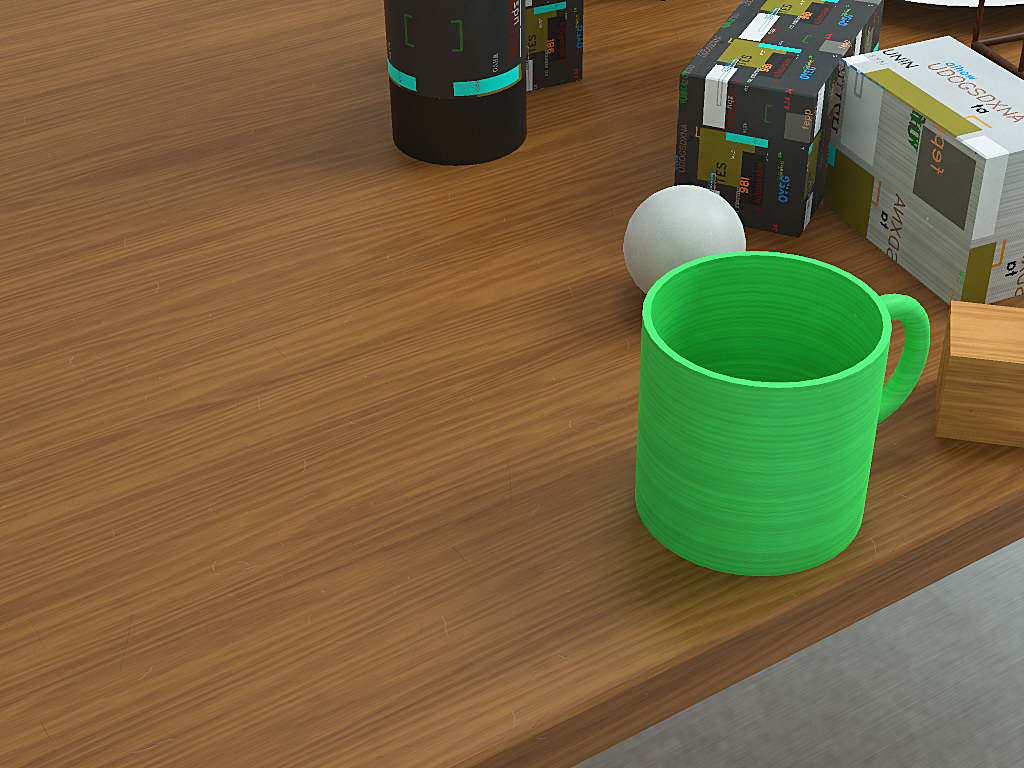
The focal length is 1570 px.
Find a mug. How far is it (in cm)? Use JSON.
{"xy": [765, 441], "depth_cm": 55.3}
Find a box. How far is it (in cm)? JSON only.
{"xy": [769, 106], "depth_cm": 75.6}
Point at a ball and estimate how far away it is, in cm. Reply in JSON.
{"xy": [679, 232], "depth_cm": 70.2}
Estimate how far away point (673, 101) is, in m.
0.92
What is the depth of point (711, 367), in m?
0.64
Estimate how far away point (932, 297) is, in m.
0.74
